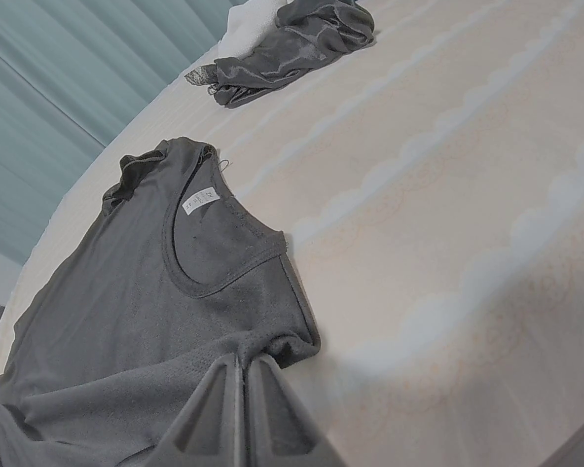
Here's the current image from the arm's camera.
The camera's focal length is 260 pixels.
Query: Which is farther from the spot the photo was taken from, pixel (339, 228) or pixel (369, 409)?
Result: pixel (339, 228)
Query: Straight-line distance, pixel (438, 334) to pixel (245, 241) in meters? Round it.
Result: roughly 0.11 metres
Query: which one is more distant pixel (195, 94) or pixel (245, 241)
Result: pixel (195, 94)
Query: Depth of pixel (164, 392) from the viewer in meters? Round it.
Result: roughly 0.11 metres
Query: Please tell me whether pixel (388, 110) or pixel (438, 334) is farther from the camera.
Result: pixel (388, 110)
